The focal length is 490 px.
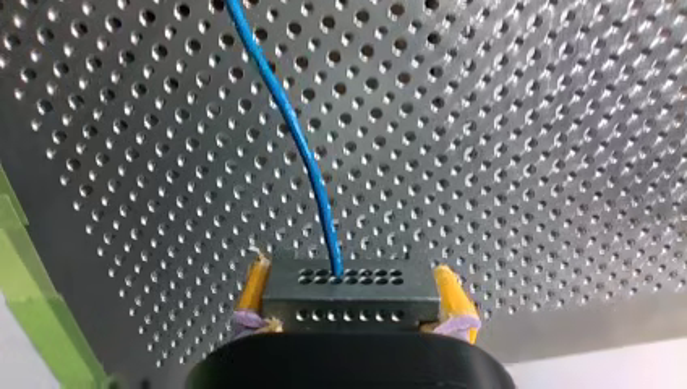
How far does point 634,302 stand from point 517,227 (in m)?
0.135

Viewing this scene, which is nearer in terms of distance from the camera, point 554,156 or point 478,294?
point 554,156

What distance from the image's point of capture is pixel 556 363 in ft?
1.446

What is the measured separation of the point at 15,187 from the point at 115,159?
7.1cm

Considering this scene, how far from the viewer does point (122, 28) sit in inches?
10.75

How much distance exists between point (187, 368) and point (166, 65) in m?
0.260

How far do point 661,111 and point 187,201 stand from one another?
321mm

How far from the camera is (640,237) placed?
368 millimetres

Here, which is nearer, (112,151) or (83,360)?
(112,151)

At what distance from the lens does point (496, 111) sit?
1.018 ft

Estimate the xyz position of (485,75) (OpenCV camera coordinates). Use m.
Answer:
(0.086, -0.082, 0.301)

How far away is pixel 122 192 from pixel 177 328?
128 mm

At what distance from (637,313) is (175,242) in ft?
1.238

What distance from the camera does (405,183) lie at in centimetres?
33.6

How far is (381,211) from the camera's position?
34.7cm

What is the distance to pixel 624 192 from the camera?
349 mm

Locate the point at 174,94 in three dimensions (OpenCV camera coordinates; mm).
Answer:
(-103, -68, 294)

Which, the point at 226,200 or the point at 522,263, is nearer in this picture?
the point at 226,200

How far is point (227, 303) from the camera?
0.384 meters

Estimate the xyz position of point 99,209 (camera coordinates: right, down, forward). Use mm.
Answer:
(-166, 1, 332)

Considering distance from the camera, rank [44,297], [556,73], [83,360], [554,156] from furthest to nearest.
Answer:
1. [83,360]
2. [44,297]
3. [554,156]
4. [556,73]

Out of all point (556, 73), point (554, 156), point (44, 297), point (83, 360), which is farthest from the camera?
point (83, 360)

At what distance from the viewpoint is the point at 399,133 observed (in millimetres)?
315
